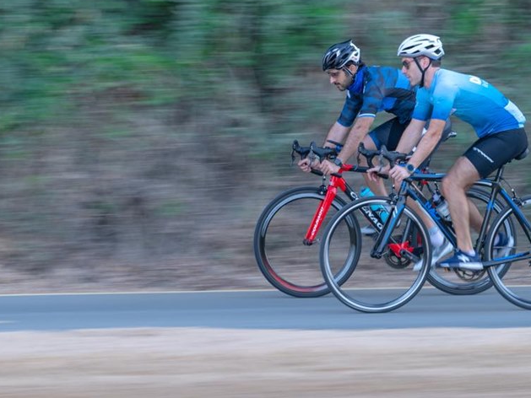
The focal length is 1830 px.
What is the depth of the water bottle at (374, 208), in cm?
1534.4
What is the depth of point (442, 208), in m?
15.937
